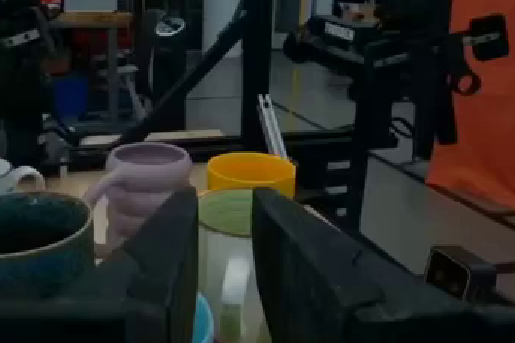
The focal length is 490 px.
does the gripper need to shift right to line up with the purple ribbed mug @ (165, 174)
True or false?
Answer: false
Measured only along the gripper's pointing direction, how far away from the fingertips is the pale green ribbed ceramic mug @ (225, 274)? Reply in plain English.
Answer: The remaining forward travel before the fingers are even with the pale green ribbed ceramic mug @ (225, 274) is 18.3cm.
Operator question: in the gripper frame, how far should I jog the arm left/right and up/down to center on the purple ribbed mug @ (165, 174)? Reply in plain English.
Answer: In the end effector's frame, pointing the fingers straight at the purple ribbed mug @ (165, 174) calls for a shift of 3.2cm to the left and 14.1cm down.
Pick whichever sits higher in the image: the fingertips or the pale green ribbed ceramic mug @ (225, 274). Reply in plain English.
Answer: In the image, the fingertips appear higher than the pale green ribbed ceramic mug @ (225, 274).
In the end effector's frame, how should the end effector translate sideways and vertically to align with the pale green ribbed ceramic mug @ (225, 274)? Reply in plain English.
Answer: To line the gripper up with the pale green ribbed ceramic mug @ (225, 274) in its own frame, it should move 1.5cm to the right and 15.2cm down.
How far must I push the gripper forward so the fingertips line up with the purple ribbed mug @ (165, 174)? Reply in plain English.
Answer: To be level with the purple ribbed mug @ (165, 174), the gripper must still advance 31.8cm.
